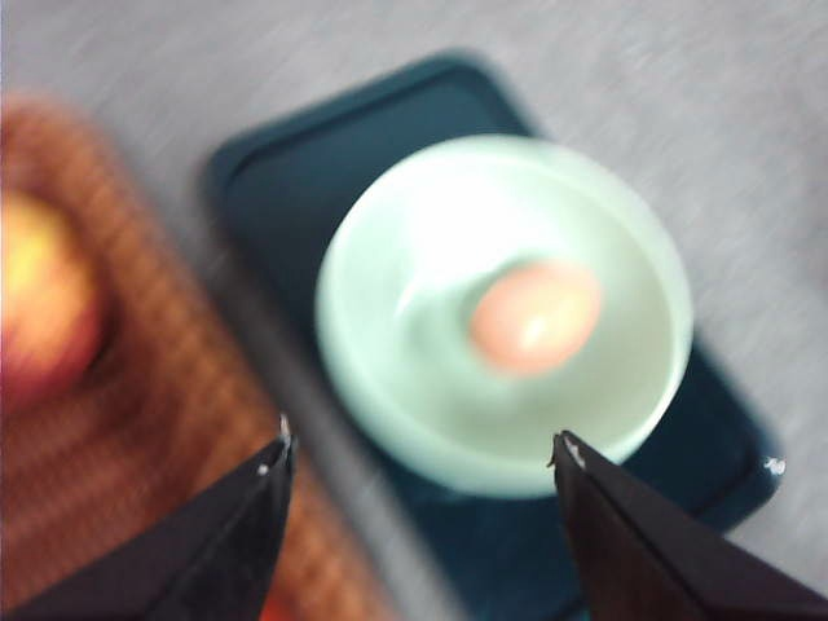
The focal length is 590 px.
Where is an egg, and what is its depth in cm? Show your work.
Position in the image: (536, 318)
Endpoints: (489, 364), (585, 268)
Apparent size = √((585 - 489)² + (364 - 268)²) = 136 px
True size ≈ 6.1 cm
Depth = focal length · true size / apparent size = 590 · 6.1 / 136 = 26.5 cm
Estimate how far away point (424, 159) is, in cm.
24.1
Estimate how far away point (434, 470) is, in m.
0.26
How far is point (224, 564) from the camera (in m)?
0.09
